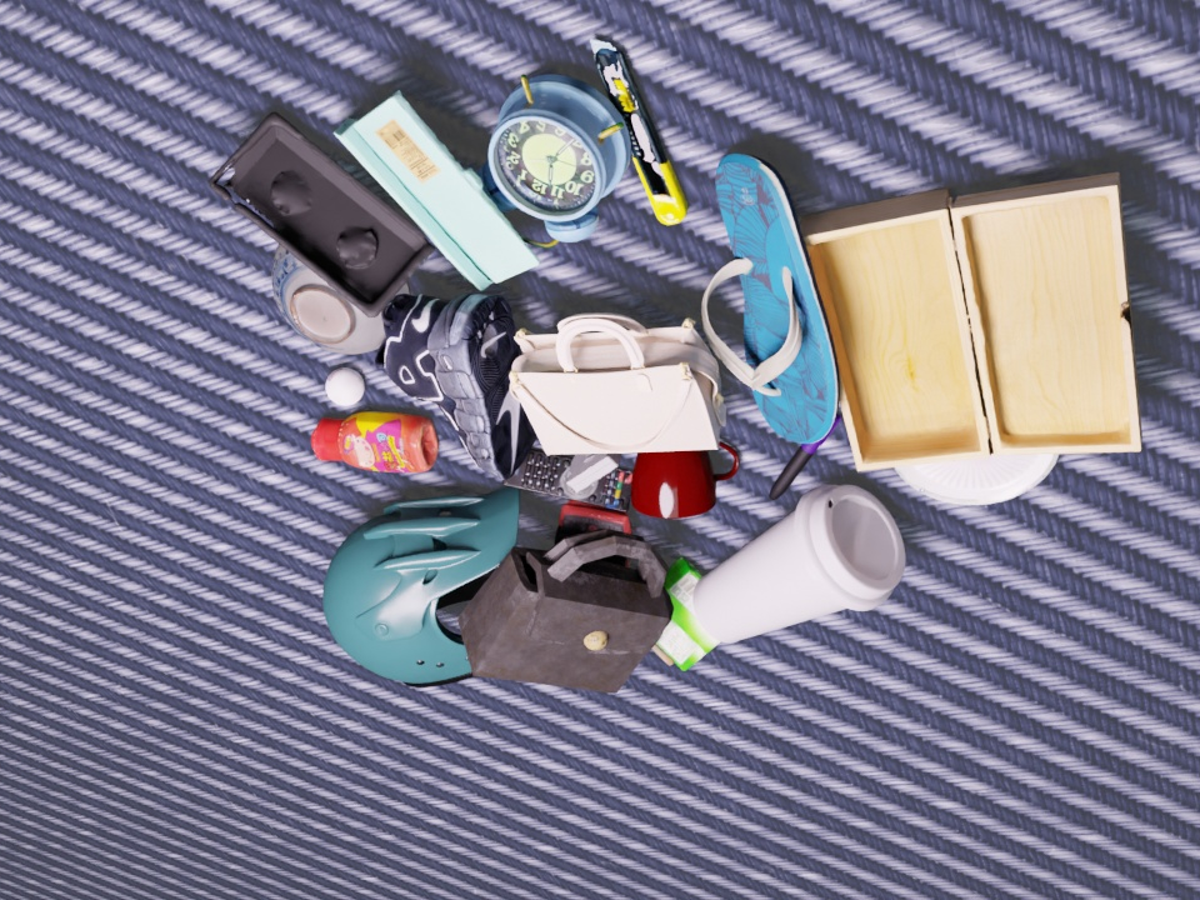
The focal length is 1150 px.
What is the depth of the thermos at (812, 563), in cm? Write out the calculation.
Opposite edges: (692, 595), (904, 545)
Real size parallel to the image plane ≈ 22.8 cm
Apparent size = √((904 − 692)² + (595 − 545)²) = 218 px
Distance from the camera = focal length × real size / apparent size = 1150 × 22.8 / 218 = 120.3 cm
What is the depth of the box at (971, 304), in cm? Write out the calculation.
Opposite edges: (829, 334), (1129, 308)
Real size parallel to the image plane ≈ 25.6 cm
Apparent size = √((1129 − 829)² + (334 − 308)²) = 301 px
Distance from the camera = focal length × real size / apparent size = 1150 × 25.6 / 301 = 97.8 cm
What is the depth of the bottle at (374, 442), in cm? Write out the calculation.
Opposite edges: (311, 438), (438, 444)
Real size parallel to the image plane ≈ 13.9 cm
Apparent size = √((438 − 311)² + (444 − 438)²) = 127 px
Distance from the camera = focal length × real size / apparent size = 1150 × 13.9 / 127 = 125.9 cm
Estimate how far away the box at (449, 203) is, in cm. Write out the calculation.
Opposite edges: (366, 112), (515, 276)
Real size parallel to the image plane ≈ 19.4 cm
Apparent size = √((515 − 366)² + (276 − 112)²) = 222 px
Distance from the camera = focal length × real size / apparent size = 1150 × 19.4 / 222 = 100.5 cm
